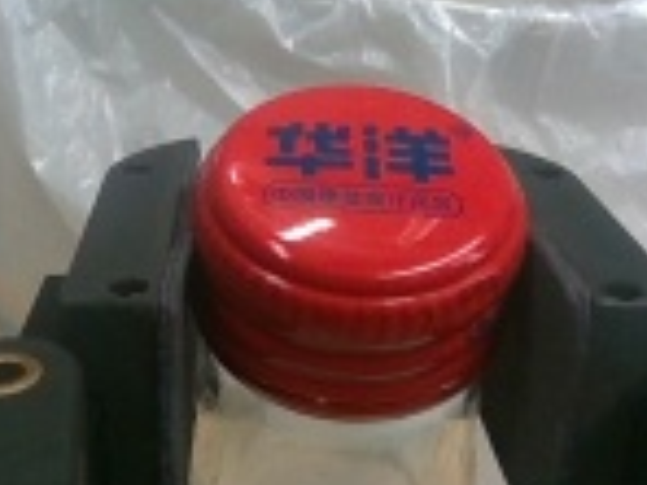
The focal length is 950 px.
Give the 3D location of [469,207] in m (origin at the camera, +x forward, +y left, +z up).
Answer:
(0.090, -0.013, 0.003)

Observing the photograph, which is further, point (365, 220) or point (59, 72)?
point (59, 72)

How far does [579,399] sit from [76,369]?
4.1 centimetres

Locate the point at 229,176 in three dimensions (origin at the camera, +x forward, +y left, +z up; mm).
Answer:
(91, 9, 6)

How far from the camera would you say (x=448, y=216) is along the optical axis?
0.292ft

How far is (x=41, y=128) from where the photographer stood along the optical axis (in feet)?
0.604

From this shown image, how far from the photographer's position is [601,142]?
0.183m

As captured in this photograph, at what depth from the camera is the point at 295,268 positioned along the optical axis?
3.26 inches

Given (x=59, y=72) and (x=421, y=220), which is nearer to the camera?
(x=421, y=220)

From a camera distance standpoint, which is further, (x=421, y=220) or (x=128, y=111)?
(x=128, y=111)

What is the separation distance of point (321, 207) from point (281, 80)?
0.313 feet

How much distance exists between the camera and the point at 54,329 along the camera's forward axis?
7.7 centimetres

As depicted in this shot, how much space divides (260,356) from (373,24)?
0.100 meters

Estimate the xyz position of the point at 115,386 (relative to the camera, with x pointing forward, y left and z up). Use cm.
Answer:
(7.8, 1.7, -1.2)

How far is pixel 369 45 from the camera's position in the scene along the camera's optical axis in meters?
0.174

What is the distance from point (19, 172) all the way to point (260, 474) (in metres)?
0.121

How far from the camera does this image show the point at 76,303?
0.076m

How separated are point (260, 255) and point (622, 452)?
1.36 inches

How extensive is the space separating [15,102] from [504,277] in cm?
12.9

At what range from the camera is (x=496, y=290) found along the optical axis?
0.087 m

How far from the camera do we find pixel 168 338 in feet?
0.255
